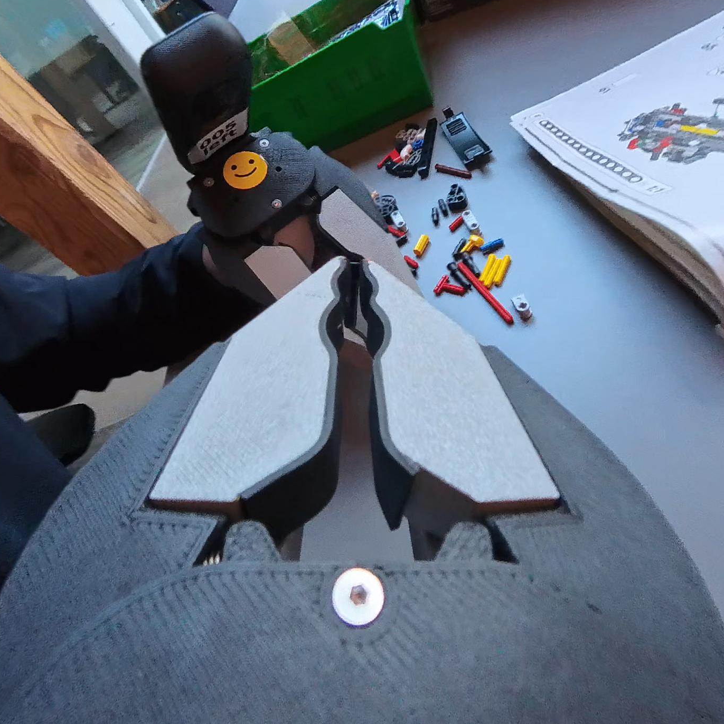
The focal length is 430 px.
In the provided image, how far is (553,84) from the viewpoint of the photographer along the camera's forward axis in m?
0.353

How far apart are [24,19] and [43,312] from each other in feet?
14.655

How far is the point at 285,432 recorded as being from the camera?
0.253ft

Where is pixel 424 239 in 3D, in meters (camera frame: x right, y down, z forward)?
(0.047, -0.097, 0.314)

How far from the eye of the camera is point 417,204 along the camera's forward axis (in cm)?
35.1

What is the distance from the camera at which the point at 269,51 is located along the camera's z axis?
535 mm

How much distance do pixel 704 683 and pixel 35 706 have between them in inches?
2.75

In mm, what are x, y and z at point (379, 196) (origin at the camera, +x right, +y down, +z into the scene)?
(16, -158, 377)

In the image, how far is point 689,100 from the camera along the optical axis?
0.264m

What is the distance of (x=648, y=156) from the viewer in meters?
0.244

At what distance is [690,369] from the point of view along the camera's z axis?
19.9cm

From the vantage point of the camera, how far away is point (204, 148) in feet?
0.701

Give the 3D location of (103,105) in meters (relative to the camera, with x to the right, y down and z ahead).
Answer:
(-2.458, -2.456, 3.681)

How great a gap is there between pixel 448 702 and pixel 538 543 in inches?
0.96

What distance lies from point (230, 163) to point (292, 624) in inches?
9.53

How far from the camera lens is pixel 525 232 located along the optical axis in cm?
28.3

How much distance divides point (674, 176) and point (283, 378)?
257 mm
